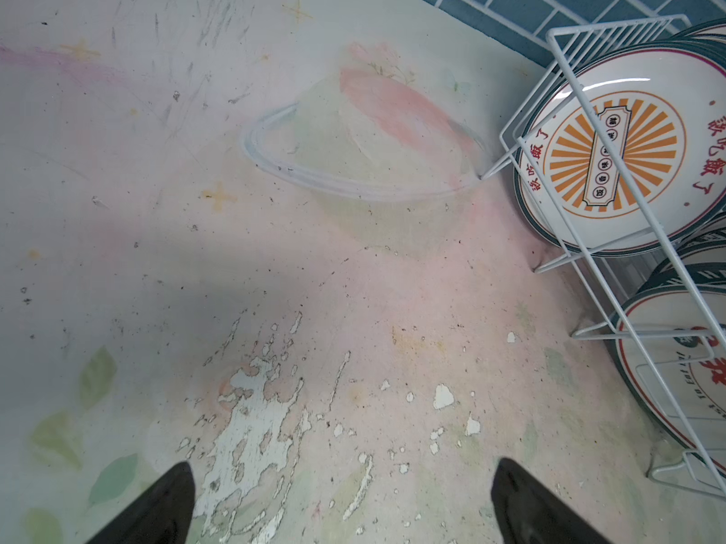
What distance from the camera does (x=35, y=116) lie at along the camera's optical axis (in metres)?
0.195

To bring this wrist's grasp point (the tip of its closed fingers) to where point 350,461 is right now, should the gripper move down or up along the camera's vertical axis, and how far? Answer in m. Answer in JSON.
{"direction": "down", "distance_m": 0.068}

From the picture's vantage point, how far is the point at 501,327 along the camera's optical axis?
0.306 m

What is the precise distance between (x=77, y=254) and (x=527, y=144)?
398 mm

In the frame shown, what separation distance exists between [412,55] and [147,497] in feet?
1.439

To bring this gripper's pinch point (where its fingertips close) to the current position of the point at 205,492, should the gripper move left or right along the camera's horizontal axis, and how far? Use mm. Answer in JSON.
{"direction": "left", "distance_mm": 87}

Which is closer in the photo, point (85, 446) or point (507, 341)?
point (85, 446)

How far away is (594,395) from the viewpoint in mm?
330

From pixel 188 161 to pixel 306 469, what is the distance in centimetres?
22.4

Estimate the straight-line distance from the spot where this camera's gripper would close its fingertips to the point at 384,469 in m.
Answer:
0.150

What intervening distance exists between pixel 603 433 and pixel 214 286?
1.296 feet

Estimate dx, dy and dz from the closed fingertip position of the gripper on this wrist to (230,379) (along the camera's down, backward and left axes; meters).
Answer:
(0.009, -0.102, 0.081)

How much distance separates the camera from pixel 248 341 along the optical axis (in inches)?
8.04

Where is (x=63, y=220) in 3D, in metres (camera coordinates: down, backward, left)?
(-0.030, -0.182, 0.189)

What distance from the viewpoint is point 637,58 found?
0.306 meters

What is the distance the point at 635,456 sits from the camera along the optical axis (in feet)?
1.076

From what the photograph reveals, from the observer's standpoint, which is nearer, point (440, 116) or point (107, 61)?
point (107, 61)

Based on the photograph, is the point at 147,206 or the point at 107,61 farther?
the point at 107,61

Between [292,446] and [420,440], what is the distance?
10.1 centimetres

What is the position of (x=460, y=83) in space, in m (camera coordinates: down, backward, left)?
(-0.215, -0.405, -0.117)

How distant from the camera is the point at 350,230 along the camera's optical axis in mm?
268

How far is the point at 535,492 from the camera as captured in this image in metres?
0.080

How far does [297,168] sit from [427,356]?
18.7 cm

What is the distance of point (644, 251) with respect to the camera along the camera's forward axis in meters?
0.310

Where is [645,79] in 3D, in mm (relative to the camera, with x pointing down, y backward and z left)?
(-159, -307, -250)

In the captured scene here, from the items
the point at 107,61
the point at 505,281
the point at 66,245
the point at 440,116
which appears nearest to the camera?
the point at 66,245

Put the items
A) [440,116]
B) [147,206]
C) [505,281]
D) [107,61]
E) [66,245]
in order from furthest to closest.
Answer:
1. [440,116]
2. [505,281]
3. [107,61]
4. [147,206]
5. [66,245]
